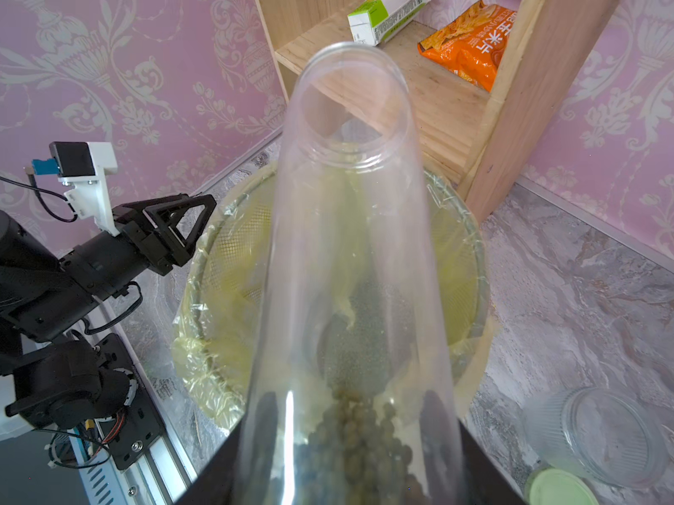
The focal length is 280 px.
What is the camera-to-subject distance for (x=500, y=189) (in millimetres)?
438

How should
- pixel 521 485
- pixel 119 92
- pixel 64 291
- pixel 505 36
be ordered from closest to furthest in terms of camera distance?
pixel 64 291, pixel 505 36, pixel 521 485, pixel 119 92

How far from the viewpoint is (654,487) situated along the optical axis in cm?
33.9

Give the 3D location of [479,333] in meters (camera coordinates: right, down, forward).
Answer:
(0.095, 0.050, 0.186)

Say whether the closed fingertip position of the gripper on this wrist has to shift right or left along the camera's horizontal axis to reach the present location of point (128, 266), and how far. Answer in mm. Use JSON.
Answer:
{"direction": "left", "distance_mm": 230}

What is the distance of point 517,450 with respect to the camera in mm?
371

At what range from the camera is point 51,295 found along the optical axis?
27.7 cm

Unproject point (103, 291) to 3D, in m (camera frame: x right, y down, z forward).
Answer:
(-0.247, 0.039, 0.308)

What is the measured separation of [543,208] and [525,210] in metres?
0.033

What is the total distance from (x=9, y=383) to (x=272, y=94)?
2.186 feet

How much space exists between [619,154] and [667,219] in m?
0.127

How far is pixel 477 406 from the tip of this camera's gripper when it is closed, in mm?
393

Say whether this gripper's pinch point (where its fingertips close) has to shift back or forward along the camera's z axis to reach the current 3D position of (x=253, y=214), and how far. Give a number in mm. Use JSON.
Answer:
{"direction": "forward", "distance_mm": 186}

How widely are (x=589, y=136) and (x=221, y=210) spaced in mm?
556

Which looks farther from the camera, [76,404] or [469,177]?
[76,404]

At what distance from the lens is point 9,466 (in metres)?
0.453

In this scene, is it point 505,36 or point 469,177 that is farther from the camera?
point 505,36

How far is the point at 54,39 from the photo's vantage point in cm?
42.1

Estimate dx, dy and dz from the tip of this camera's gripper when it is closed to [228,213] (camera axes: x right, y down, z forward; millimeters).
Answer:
(-101, -82, 163)

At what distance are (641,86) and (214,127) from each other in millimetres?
748

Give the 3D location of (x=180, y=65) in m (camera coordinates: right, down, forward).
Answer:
(-0.296, -0.332, 0.541)

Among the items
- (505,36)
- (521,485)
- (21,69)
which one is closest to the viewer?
(505,36)

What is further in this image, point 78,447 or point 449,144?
point 78,447

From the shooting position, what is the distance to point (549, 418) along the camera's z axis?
1.003ft

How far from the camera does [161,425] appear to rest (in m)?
0.442

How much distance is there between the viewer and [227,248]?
26.7 centimetres

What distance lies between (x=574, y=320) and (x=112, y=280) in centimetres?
62.2
